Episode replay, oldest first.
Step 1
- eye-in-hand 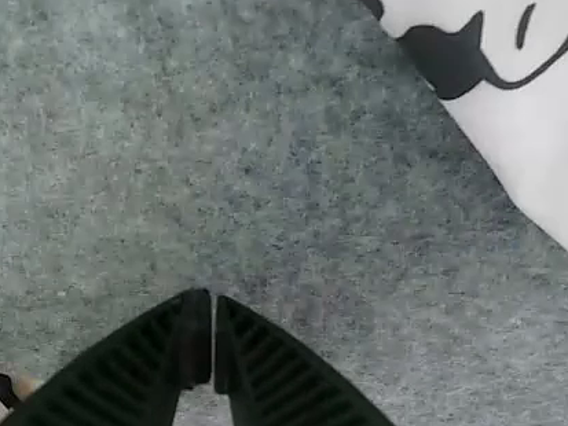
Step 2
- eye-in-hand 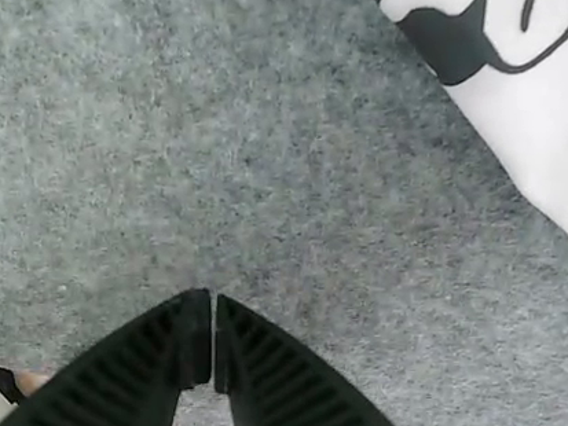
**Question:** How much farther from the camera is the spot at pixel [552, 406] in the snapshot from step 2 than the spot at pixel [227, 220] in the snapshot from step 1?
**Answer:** 0.037 metres

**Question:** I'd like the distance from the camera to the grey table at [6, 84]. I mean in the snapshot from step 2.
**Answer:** 0.184 metres

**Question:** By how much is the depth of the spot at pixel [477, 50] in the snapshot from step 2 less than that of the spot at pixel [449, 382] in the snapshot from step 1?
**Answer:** 0.103 metres

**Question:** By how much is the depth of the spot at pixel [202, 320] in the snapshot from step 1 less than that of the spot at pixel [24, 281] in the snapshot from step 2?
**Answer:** 0.101 metres

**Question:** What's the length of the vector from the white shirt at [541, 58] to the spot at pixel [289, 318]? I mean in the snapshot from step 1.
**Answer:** 0.125 metres

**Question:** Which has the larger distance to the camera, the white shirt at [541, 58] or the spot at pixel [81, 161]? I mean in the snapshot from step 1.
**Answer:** the spot at pixel [81, 161]

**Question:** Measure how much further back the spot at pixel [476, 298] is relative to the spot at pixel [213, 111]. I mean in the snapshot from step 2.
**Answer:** 0.032 metres

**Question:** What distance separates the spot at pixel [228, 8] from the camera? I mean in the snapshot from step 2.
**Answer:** 0.169 metres

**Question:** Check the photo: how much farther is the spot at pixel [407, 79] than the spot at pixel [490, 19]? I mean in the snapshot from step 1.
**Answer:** 0.044 metres

